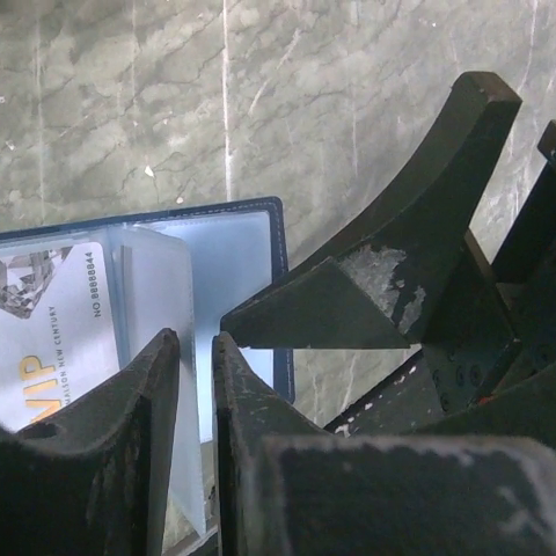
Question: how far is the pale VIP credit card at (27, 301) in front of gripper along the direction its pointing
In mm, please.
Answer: 22 mm

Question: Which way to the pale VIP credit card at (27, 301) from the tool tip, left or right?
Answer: Left

